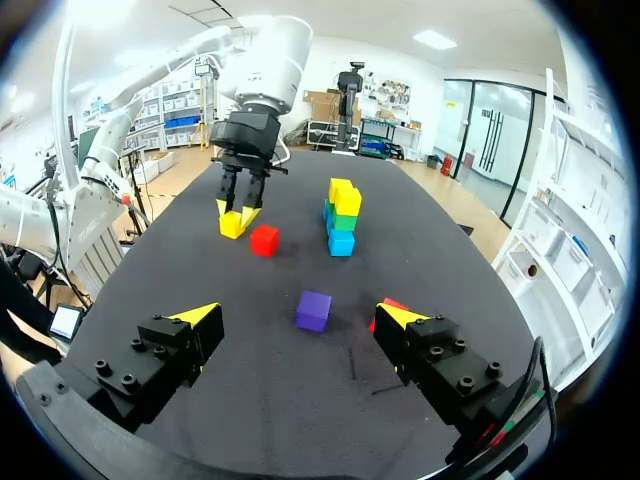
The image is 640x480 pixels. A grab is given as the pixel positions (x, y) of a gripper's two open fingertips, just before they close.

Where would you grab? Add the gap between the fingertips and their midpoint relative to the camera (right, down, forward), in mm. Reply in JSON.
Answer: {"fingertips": [[249, 240], [282, 250]], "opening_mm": 53, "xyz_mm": [-59, 17, 299]}

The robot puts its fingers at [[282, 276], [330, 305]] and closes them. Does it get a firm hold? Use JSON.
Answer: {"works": false, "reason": "finger_hits_object"}

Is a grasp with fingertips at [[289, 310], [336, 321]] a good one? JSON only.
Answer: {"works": true}

